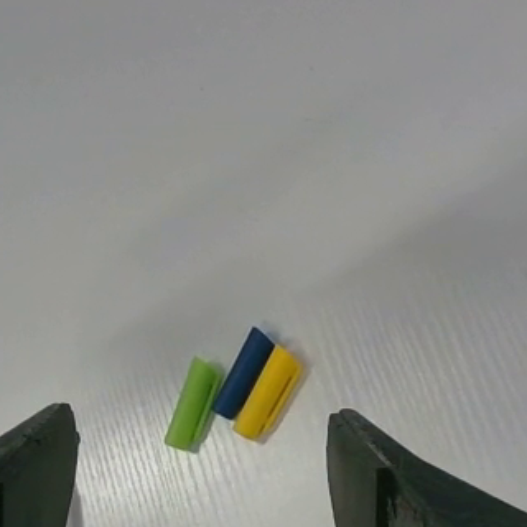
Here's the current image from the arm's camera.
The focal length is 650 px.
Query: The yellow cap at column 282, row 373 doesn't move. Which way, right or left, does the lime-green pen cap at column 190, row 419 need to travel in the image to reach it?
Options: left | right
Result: right
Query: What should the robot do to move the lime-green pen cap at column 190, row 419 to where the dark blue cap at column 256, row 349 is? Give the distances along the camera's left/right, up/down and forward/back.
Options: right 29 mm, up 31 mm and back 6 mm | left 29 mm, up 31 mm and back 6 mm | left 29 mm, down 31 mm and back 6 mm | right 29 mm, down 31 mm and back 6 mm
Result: right 29 mm, up 31 mm and back 6 mm
